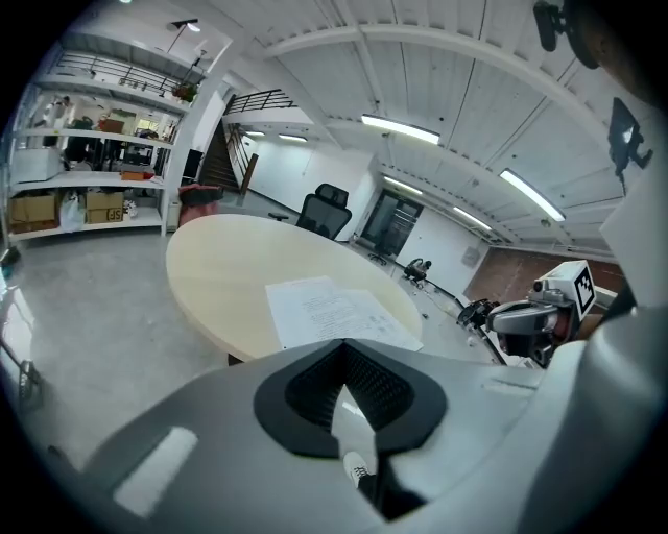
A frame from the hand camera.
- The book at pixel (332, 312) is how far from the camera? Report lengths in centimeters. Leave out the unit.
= 32.0
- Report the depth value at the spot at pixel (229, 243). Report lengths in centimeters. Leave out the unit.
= 43.2
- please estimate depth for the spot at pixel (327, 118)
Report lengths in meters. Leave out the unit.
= 2.850
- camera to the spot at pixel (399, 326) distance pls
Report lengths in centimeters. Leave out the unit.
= 42.2
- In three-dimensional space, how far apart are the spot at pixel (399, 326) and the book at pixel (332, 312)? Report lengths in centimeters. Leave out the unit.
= 23.0
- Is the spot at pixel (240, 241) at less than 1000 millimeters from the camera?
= Yes
